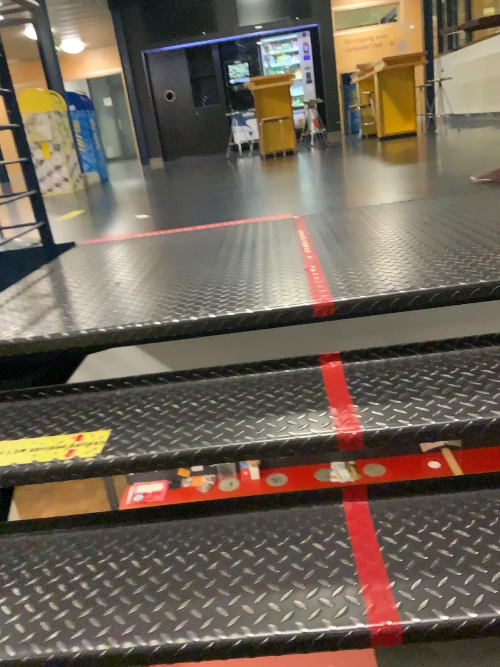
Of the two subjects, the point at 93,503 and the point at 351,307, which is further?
the point at 351,307

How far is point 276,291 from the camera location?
1.43 meters

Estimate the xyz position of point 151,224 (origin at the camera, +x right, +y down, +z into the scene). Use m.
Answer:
(-0.47, -0.49, 2.64)

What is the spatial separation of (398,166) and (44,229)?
2.20 m

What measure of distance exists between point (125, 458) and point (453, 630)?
0.65m

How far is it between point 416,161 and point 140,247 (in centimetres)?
221

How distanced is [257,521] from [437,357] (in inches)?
23.1

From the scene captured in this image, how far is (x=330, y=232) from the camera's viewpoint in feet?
6.47

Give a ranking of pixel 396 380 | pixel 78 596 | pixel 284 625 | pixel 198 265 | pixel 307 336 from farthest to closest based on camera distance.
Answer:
pixel 307 336 > pixel 198 265 > pixel 396 380 > pixel 78 596 > pixel 284 625

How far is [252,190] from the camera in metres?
3.27

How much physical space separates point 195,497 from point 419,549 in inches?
17.8

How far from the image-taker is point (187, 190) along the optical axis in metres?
3.67

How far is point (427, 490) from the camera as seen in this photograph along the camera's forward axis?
3.68ft

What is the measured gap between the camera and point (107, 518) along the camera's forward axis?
46.1 inches

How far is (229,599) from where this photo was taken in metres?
0.94

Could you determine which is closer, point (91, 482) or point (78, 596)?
point (78, 596)

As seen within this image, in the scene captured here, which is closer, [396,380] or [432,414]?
[432,414]

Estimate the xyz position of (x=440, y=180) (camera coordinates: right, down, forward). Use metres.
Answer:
(1.00, -0.77, 2.90)

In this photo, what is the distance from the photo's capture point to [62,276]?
73.9 inches

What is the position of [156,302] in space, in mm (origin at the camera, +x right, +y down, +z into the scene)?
(-245, -63, 1467)

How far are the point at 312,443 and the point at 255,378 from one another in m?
0.29

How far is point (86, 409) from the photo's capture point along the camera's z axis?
1.31m

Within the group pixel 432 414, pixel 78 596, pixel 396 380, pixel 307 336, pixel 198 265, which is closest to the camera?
pixel 78 596
